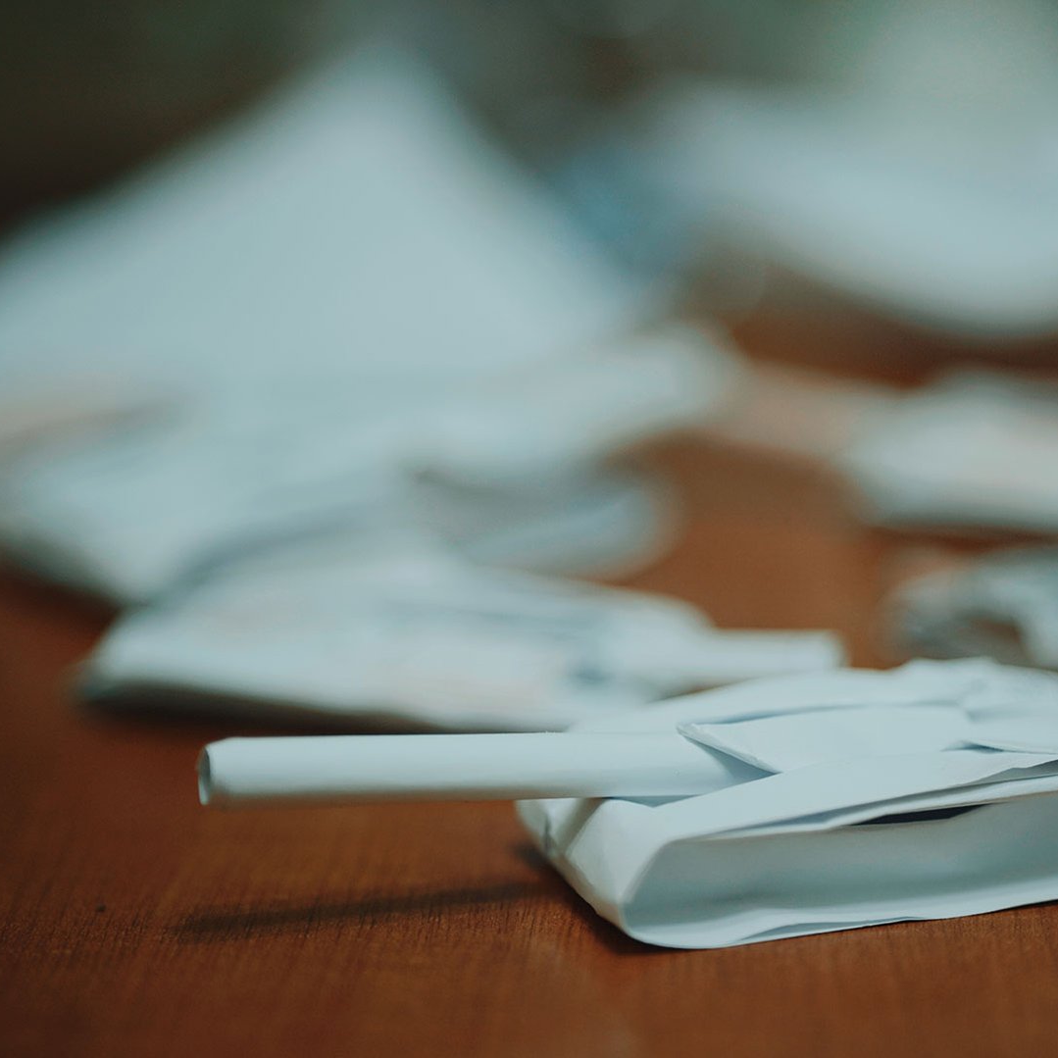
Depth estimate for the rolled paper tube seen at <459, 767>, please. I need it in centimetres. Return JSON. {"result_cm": 18.1}
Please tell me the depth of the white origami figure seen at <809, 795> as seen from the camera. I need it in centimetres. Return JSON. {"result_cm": 18.3}
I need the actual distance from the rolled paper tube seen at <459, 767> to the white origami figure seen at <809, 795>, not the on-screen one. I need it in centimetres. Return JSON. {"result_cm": 3.8}
